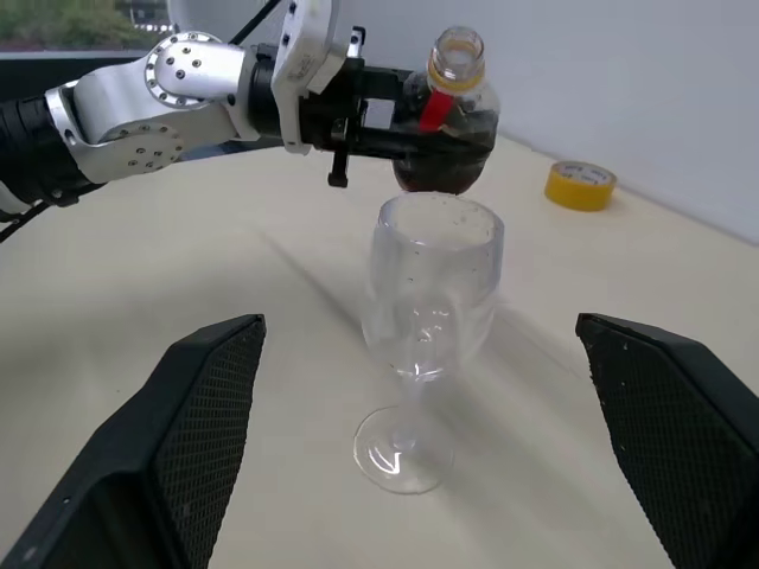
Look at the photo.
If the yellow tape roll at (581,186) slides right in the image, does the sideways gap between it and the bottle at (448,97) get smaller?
No.
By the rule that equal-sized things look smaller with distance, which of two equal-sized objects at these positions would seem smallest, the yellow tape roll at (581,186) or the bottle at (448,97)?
The yellow tape roll.
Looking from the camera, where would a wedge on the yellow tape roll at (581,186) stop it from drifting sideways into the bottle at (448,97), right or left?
Left.
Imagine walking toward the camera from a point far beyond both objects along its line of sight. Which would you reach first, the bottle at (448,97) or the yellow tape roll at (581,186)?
The yellow tape roll.
